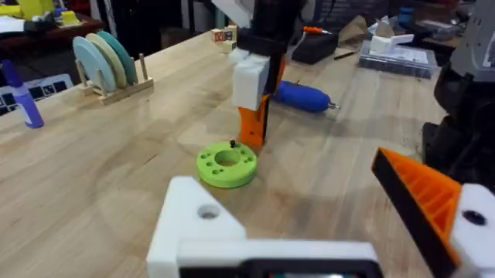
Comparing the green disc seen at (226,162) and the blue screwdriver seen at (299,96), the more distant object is the blue screwdriver.
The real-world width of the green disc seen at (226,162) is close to 84 mm.
